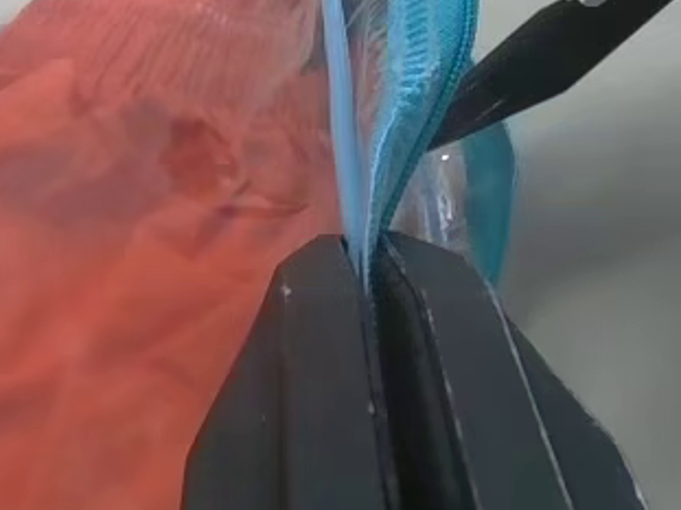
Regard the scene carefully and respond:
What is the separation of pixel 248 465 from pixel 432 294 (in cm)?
2.4

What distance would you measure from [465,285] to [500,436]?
0.018 meters

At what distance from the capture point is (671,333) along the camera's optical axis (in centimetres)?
20.2

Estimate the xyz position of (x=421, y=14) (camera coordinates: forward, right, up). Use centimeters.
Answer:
(10.1, 0.9, 2.8)

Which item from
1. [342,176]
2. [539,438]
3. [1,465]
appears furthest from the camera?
[1,465]

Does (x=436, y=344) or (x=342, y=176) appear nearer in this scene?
(x=436, y=344)

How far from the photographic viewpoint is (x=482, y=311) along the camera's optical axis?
0.247 feet

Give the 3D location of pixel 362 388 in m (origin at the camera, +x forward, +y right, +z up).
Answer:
(0.066, 0.001, -0.010)

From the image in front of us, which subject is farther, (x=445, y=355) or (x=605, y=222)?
(x=605, y=222)

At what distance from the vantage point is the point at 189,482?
0.062m

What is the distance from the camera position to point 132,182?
0.160 m

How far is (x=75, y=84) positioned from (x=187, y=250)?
1.92 inches

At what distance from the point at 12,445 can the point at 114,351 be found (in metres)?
0.022

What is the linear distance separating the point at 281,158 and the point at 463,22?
6.0 cm

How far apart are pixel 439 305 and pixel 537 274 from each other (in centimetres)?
14.4

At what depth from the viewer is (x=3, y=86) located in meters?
0.181

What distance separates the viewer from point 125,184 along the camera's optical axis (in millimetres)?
160

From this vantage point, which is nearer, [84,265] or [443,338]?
[443,338]

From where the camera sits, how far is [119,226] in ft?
0.512

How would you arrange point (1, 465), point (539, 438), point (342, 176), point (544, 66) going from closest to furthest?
point (539, 438) < point (342, 176) < point (1, 465) < point (544, 66)

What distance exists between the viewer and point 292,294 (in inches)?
3.00

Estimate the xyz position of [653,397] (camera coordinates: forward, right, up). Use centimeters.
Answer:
(19.2, 6.6, -3.0)

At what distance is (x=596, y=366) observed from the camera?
0.198m
